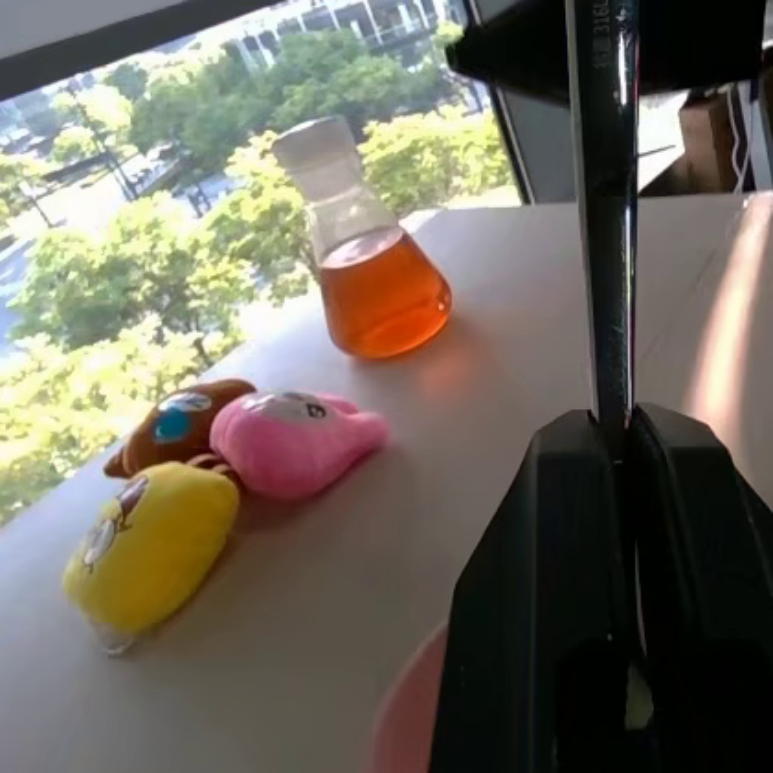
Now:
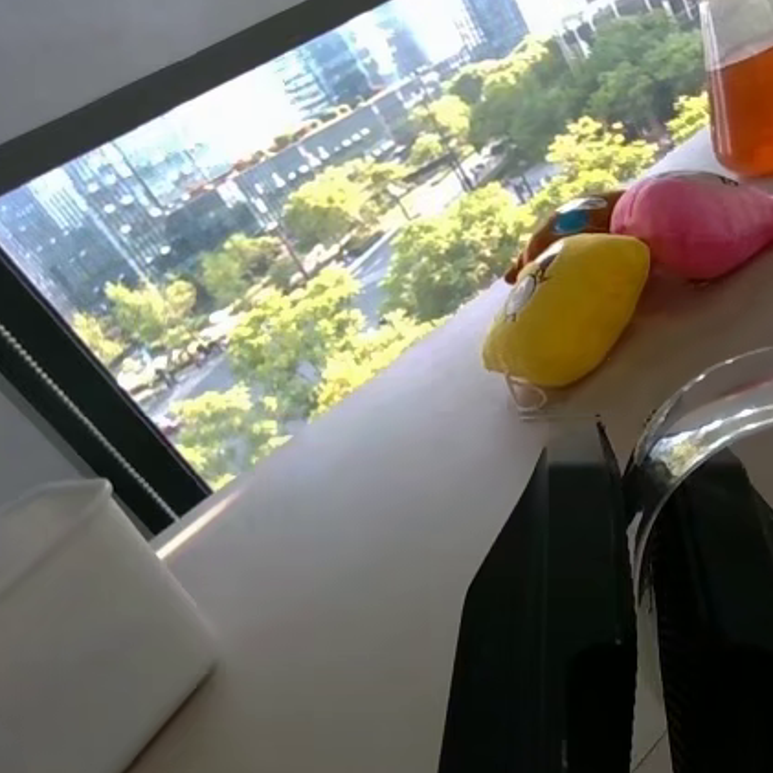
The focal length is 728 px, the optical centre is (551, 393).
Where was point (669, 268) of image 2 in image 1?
[260, 495]
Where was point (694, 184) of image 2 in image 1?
[279, 423]
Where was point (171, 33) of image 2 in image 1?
out of view
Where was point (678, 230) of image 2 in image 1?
[264, 469]
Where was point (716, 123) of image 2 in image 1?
[328, 310]
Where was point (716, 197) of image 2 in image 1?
[301, 434]
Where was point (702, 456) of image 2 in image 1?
out of view
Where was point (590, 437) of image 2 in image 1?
on the gripper
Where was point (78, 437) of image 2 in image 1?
out of view
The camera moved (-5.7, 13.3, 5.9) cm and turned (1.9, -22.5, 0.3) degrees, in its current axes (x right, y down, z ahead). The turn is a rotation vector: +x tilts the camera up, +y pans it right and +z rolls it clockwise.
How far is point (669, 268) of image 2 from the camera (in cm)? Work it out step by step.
Same point in image 1: (260, 495)
Lens distortion: small
With the camera's turn undone = (260, 495) rotated by (-1.9, 22.5, -0.3) degrees = (560, 513)
Disparity in y = 513 - 268 = 245 px
Pixels from centre = 513 - 393 = 120 px
Depth = (focal length * move down - pixels from centre * move ahead) / disparity = (728 * 13.3 - 120 * 5.9) / 245 = (9682.4 - 708) / 245 = 8974.4 / 245 = 36.6 cm
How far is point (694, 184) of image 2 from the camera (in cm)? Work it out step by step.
Same point in image 1: (279, 423)
Lens distortion: small
With the camera's turn undone = (279, 423) rotated by (-1.9, 22.5, -0.3) degrees = (577, 445)
Disparity in y = 445 - 184 = 261 px
Pixels from centre = 445 - 393 = 52 px
Depth = (focal length * move down - pixels from centre * move ahead) / disparity = (728 * 13.3 - 52 * 5.9) / 261 = (9682.4 - 306.8) / 261 = 9375.6 / 261 = 35.9 cm
